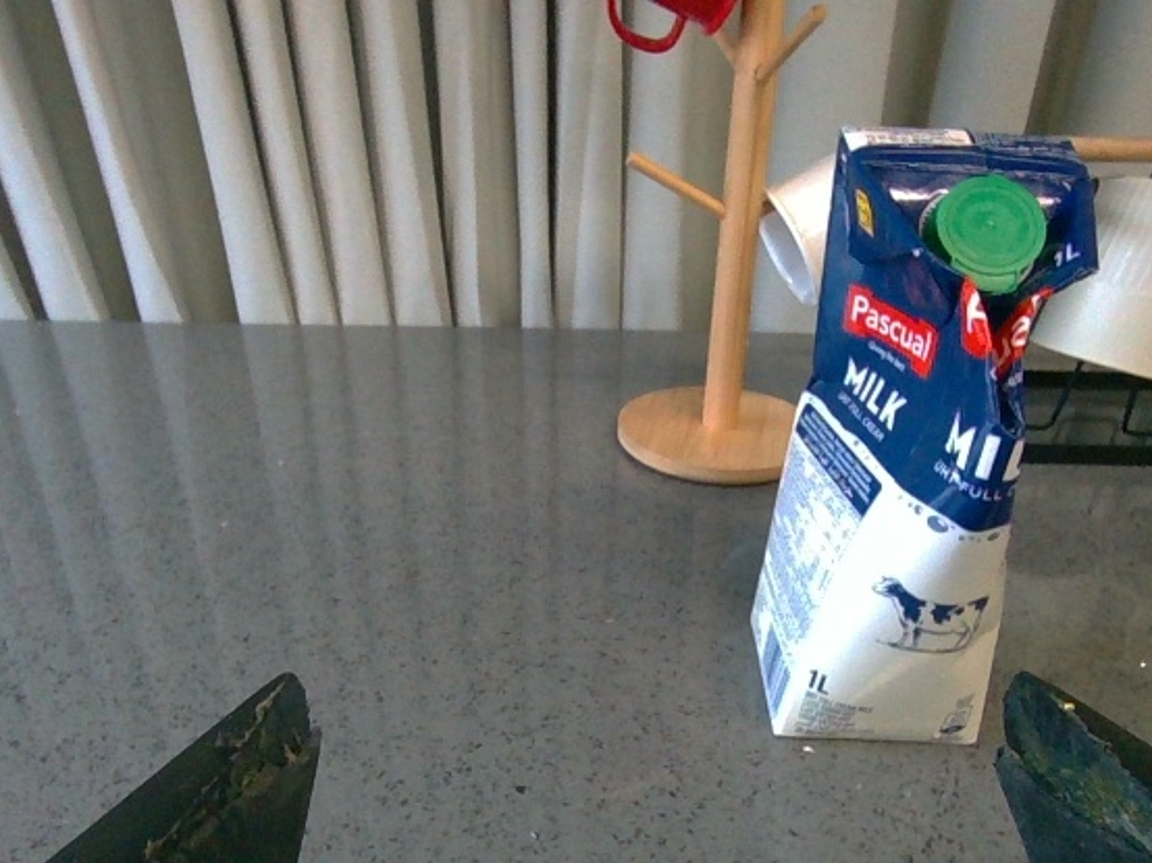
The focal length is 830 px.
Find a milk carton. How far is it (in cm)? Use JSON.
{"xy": [884, 570], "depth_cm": 25.1}
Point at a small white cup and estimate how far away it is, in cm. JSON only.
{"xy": [1138, 317], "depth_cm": 44.3}
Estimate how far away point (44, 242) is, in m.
0.699
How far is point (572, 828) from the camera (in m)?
0.268
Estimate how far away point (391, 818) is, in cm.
27.0
